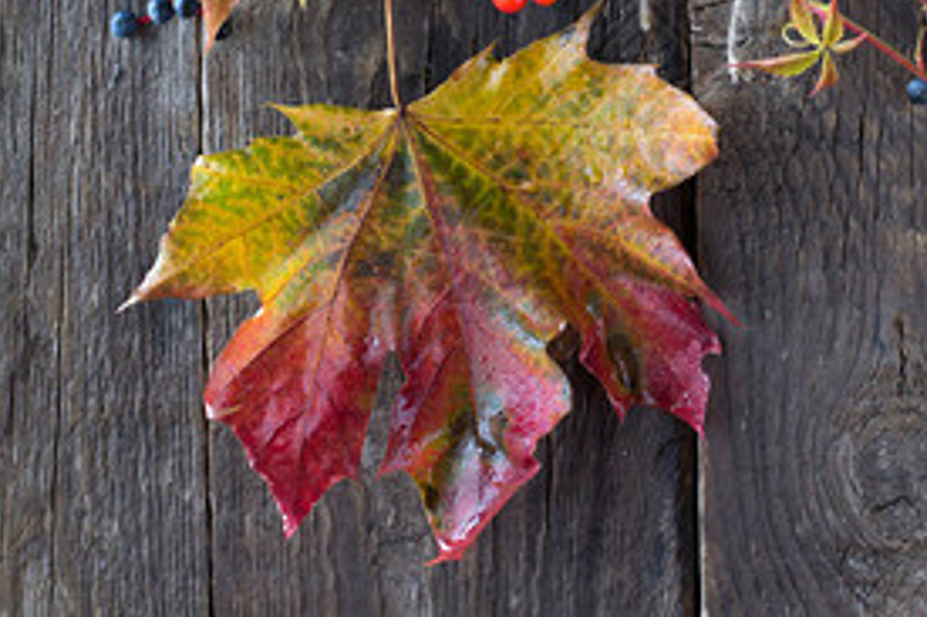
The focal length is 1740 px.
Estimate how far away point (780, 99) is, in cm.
55.1
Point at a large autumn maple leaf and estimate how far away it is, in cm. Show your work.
Location: (450, 271)
Opposite edges: (214, 372), (712, 156)
Size in the image = sqrt((712 - 214)^2 + (372 - 156)^2) = 543 px
Physical size: about 16.1 cm
Depth = focal length * physical size / size in the image = 1740 * 16.1 / 543 = 51.6 cm
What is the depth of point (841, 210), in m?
0.553
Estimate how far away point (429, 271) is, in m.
0.519
